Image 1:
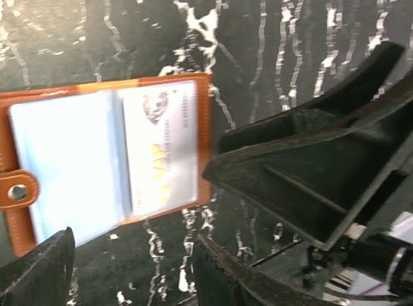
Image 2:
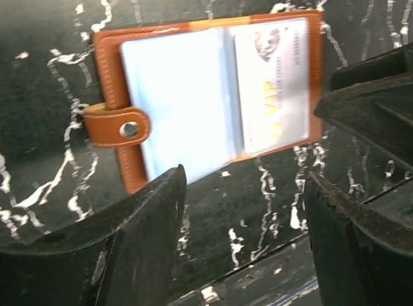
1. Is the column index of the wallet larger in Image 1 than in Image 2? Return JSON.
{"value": "no"}
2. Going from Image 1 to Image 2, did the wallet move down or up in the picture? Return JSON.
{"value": "up"}
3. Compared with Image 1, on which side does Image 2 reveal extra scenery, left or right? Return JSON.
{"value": "left"}
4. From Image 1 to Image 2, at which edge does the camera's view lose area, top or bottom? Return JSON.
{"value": "top"}
